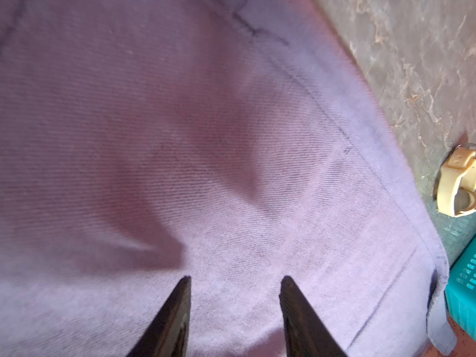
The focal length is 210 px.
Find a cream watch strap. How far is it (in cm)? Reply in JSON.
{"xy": [462, 166], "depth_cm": 21.0}
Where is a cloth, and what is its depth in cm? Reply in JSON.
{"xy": [166, 137], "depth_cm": 8.8}
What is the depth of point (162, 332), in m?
0.07
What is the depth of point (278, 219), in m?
0.13
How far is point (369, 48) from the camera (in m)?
0.12
